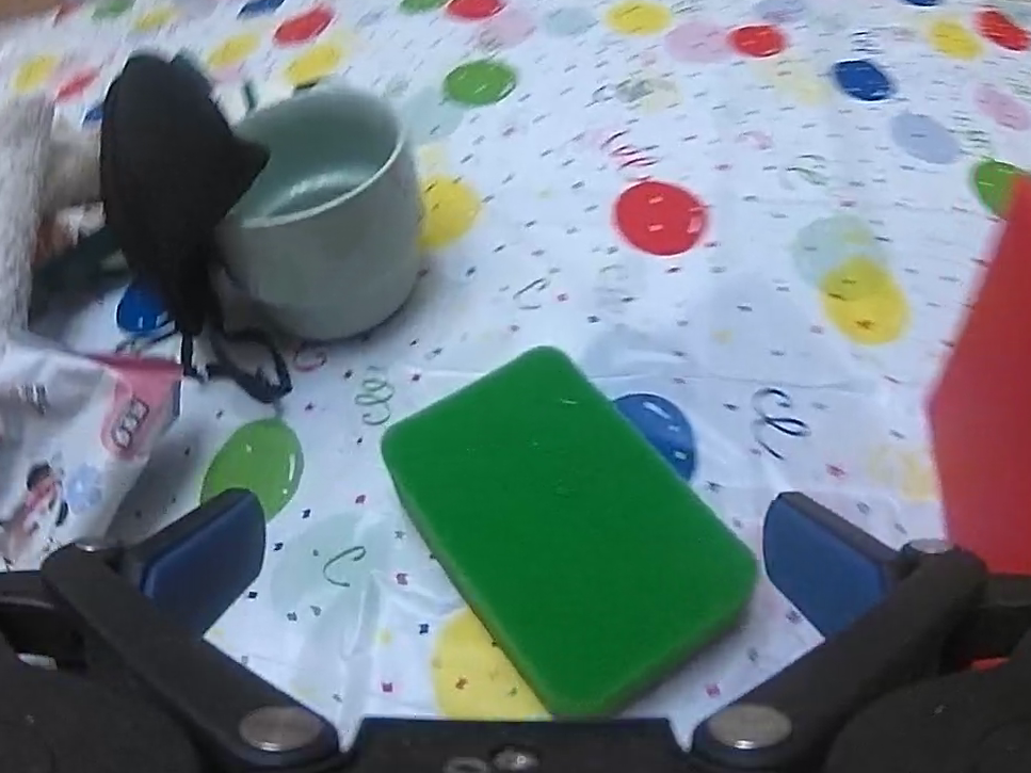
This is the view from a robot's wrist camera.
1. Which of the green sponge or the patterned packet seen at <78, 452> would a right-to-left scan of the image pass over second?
The patterned packet
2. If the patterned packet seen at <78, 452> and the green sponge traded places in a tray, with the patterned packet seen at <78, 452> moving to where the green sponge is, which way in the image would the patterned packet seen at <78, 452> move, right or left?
Right
